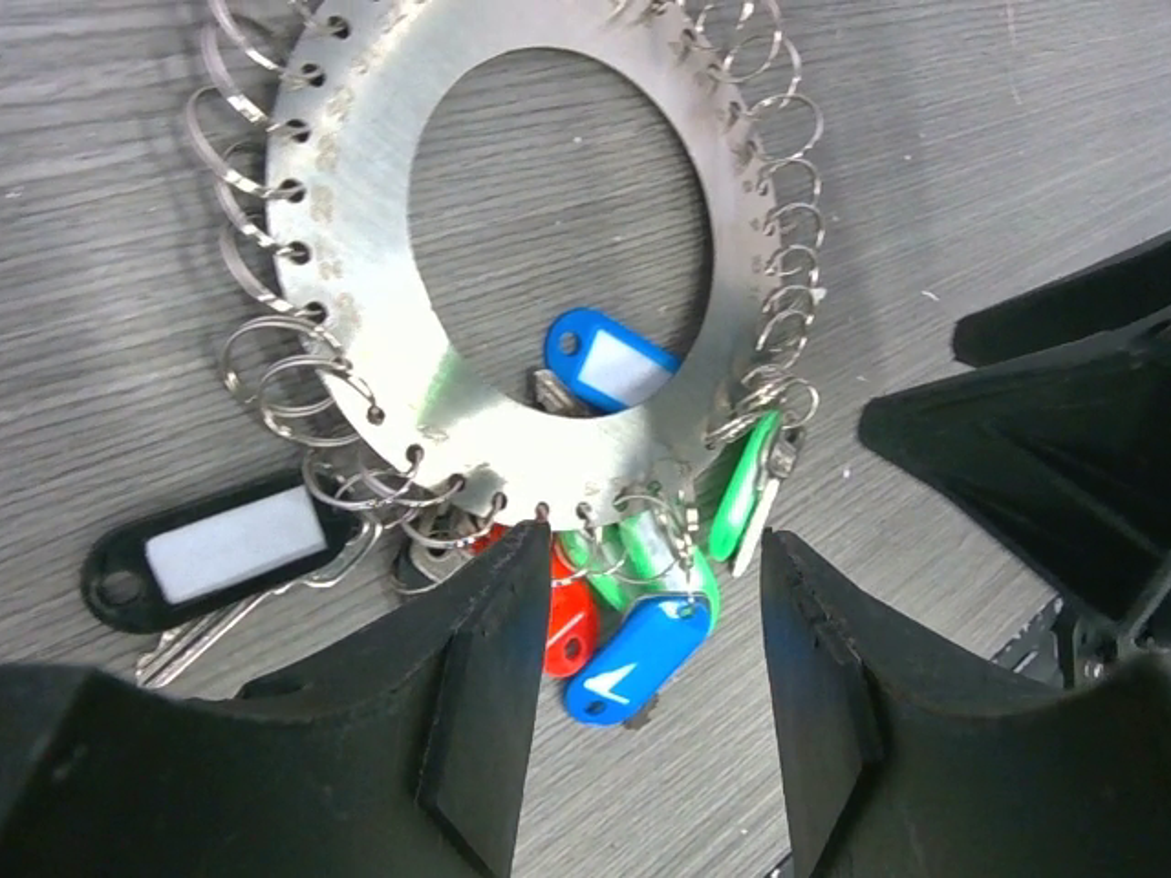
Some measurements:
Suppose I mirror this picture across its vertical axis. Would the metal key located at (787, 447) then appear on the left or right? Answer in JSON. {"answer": "left"}
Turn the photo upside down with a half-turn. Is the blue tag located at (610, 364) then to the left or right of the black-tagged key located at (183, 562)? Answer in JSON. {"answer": "left"}
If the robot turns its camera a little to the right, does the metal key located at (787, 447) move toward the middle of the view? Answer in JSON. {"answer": "yes"}
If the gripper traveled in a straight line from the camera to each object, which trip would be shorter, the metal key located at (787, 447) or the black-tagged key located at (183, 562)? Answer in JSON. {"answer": "the black-tagged key"}
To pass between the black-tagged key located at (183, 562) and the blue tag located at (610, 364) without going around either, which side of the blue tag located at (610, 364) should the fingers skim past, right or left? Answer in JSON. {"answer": "left"}
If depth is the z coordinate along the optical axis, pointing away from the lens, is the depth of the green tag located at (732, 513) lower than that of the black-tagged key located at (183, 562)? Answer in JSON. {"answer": "no"}
